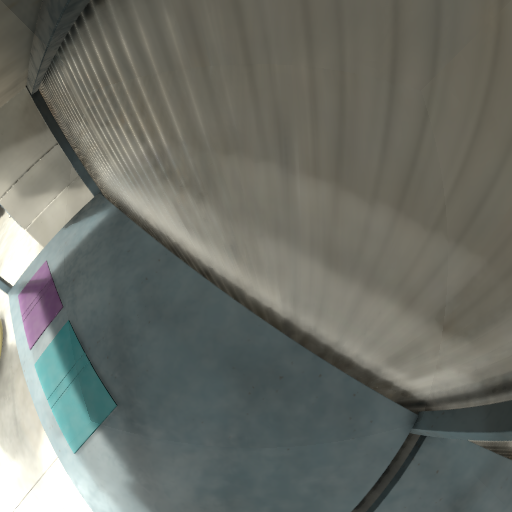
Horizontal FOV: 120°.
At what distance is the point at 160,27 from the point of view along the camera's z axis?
0.140m

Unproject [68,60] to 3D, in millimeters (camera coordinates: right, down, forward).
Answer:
(-377, -393, 271)

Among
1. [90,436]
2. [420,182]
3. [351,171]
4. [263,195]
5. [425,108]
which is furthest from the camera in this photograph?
[90,436]

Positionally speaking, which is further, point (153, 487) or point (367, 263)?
point (153, 487)

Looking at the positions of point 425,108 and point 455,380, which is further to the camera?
point 455,380

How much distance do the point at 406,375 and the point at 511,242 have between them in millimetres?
341

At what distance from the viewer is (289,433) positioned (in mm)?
362

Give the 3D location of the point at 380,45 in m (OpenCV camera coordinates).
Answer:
(0.061, -0.104, 0.077)

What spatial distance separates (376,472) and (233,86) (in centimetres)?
59.1

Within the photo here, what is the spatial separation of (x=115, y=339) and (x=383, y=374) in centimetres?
62.0

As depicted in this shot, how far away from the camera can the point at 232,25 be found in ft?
0.365

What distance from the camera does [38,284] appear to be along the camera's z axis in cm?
68.7

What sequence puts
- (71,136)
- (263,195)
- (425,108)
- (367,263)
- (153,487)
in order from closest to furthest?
(425,108) → (367,263) → (263,195) → (153,487) → (71,136)

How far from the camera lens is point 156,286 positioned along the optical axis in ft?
1.963

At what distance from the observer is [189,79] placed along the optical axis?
17.6 cm

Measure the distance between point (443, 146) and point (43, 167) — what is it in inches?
50.55

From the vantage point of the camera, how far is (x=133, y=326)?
540 mm

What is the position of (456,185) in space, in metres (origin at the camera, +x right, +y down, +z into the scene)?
(0.118, -0.042, 0.106)

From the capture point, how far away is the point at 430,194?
4.78 inches

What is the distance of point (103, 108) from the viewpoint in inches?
13.30

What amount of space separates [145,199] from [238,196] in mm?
430

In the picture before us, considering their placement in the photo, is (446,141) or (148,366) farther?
(148,366)

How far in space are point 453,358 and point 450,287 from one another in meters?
0.142
